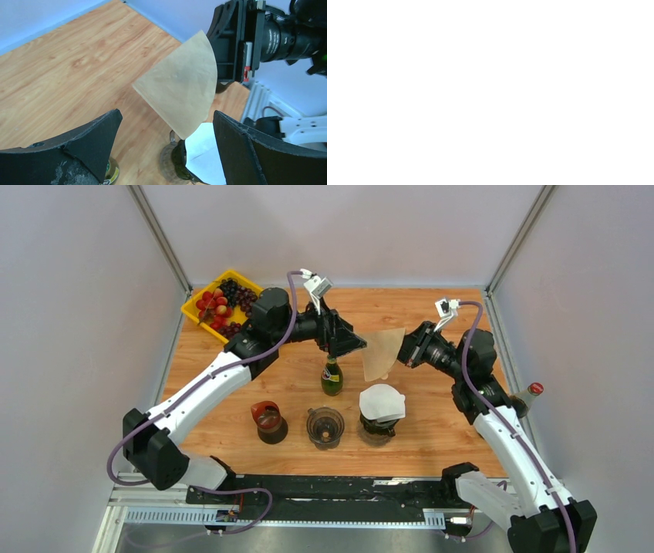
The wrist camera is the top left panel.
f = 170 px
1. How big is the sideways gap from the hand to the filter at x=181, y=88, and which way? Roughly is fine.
right by 2 centimeters
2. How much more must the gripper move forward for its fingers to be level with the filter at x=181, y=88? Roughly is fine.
7 centimeters
